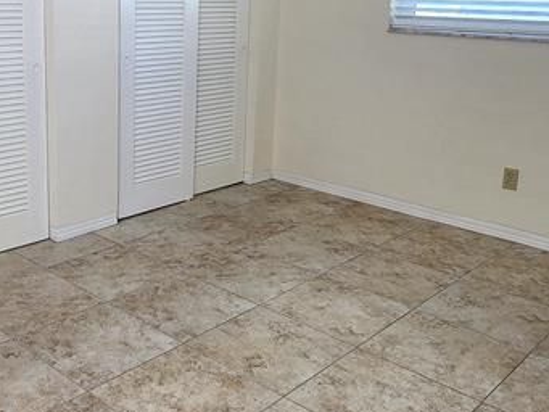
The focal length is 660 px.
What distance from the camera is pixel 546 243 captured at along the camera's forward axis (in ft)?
12.6

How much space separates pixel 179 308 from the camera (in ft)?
9.25

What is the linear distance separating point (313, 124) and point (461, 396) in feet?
7.84

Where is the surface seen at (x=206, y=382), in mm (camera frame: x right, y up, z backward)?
(-258, -599, -2338)

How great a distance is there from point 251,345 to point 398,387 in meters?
0.53

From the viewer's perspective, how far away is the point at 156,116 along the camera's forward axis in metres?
3.75

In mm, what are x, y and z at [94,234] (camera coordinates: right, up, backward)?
(-999, -150, -3488)

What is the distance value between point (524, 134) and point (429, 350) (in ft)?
5.08

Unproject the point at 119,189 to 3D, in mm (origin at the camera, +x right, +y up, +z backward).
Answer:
(-892, 98, -3620)

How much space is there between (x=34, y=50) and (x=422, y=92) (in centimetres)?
222

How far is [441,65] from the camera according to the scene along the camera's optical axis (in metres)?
3.88

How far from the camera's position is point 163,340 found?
8.39ft

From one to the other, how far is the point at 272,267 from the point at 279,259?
0.11m

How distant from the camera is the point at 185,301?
2.88 meters

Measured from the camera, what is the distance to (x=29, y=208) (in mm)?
3199

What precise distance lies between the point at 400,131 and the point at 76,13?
2052 mm

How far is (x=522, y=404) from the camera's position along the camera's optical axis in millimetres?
2454

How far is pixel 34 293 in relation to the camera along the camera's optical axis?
2.79m
